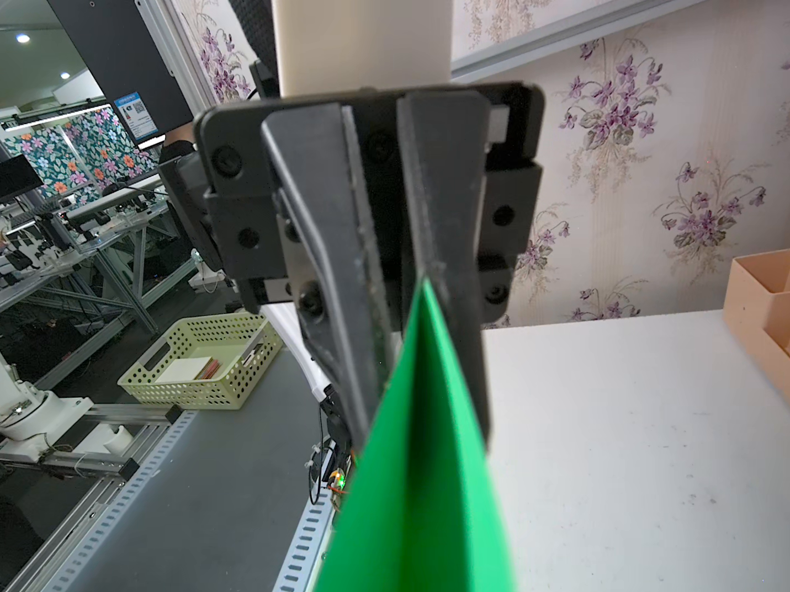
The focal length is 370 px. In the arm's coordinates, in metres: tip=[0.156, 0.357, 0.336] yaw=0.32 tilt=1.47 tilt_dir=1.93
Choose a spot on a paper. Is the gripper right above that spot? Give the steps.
Paper: at (414, 516)
Where the gripper would land: below the image
Error right in the image ≈ 0.019 m
Error up in the image ≈ -0.022 m (measured in the arm's xy plane; from this camera angle, the point appears above the landing spot)
Image right, in the arm's axes = (cos(yaw), sin(yaw)) = (cos(0.32), sin(0.32)) = (0.949, 0.315)
Image up, in the arm's axes = (-sin(yaw), cos(yaw)) = (-0.315, 0.949)
Move = error right × image right + error up × image up = 0.019 × (0.949, 0.315) + (-0.022) × (-0.315, 0.949) = (0.025, -0.015) m
Goal = tip + move = (0.156, 0.357) + (0.025, -0.015) = (0.181, 0.342) m
Length of the move = √(0.025² + (-0.015)²) = 0.029 m
Lined up (within 0.02 m)? 0.029 ≥ 0.02, so no
